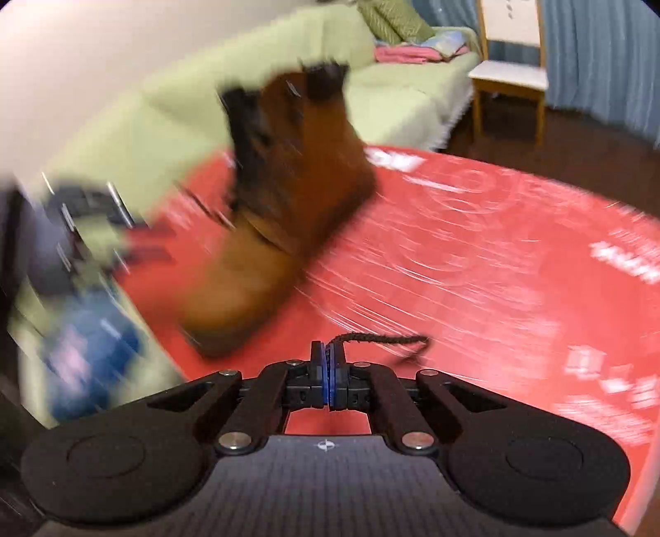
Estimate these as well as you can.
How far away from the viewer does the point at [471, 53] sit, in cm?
141.1 cm.

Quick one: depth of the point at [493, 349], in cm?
21.1 cm.

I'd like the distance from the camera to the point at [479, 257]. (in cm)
26.3 cm.

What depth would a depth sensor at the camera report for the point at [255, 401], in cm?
7.4 cm.

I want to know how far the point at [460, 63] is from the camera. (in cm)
132.3 cm.

